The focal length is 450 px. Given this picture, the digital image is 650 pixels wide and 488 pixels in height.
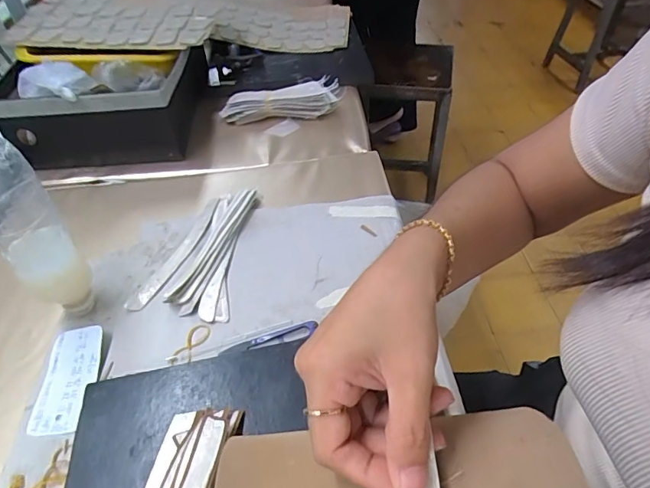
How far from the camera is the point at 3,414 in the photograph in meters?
0.416

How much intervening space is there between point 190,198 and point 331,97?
283 mm

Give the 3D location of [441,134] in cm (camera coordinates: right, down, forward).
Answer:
(35.9, -33.8, 139.6)

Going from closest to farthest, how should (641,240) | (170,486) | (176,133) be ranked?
(641,240) → (170,486) → (176,133)

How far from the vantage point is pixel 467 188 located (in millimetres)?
361

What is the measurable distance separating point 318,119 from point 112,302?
0.428 metres

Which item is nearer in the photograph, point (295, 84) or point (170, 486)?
point (170, 486)

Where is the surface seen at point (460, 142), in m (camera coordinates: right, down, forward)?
(0.544, -0.410, 1.817)

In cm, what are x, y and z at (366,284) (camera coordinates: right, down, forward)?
(2.2, 2.1, 23.7)

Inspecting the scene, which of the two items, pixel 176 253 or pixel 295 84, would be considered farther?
pixel 295 84

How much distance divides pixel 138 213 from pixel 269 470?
0.459m

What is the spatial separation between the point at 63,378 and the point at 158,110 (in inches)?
14.51

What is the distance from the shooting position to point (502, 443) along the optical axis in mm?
235

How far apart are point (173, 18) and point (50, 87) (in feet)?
0.890

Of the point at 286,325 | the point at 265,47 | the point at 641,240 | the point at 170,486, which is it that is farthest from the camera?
the point at 265,47

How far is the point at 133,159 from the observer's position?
0.685 metres

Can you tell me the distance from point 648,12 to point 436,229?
2.698 meters

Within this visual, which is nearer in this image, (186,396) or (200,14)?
(186,396)

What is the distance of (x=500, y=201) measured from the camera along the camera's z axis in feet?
1.143

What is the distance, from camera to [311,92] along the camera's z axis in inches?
29.30

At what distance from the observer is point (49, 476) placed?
373 mm

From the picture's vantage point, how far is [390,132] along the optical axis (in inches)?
71.43

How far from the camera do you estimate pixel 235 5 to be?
0.948 meters
